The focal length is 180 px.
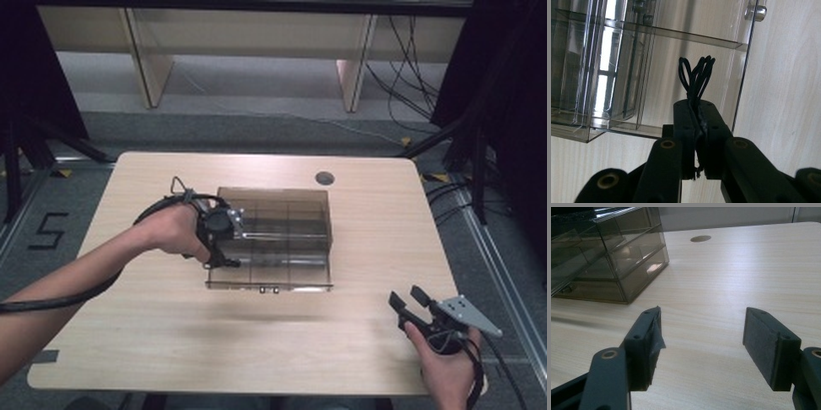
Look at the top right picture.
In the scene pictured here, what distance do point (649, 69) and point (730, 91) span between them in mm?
97

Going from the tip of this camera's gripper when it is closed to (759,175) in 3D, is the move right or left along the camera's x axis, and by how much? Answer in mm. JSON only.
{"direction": "right", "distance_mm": 18}

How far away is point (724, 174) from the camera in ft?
0.25

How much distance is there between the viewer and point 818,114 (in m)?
0.22

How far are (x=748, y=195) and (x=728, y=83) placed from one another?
0.17 meters

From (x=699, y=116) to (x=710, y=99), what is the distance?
12.0cm

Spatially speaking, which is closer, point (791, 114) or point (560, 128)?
point (560, 128)

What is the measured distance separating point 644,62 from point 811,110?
0.666ft

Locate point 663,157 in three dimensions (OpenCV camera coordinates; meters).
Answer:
(-0.008, 0.020, 0.064)

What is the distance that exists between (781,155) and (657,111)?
0.16 meters

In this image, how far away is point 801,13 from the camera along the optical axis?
20.9 cm

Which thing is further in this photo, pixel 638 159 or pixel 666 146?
pixel 638 159

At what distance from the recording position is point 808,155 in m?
0.22

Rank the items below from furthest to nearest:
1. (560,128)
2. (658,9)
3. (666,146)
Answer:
(658,9) > (560,128) > (666,146)

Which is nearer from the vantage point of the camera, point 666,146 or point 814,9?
point 666,146

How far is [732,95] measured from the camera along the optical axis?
21.5cm

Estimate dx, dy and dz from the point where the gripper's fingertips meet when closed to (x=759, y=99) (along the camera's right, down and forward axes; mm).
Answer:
(81, -10, 103)

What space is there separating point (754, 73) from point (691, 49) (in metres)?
0.08

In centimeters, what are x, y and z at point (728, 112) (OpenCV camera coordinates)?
(5.0, 1.3, 21.7)

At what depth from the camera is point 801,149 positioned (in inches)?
8.74

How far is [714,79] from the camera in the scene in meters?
0.21

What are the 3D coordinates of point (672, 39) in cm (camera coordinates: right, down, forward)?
(-1.5, -7.1, 21.0)

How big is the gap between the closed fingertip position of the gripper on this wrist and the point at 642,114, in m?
0.12

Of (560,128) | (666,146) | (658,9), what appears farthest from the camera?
(658,9)

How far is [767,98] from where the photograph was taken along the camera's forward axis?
0.710 feet

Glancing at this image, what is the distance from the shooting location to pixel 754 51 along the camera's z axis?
212 millimetres

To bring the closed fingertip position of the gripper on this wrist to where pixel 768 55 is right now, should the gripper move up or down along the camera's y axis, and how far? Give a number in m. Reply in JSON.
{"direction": "up", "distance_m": 0.060}
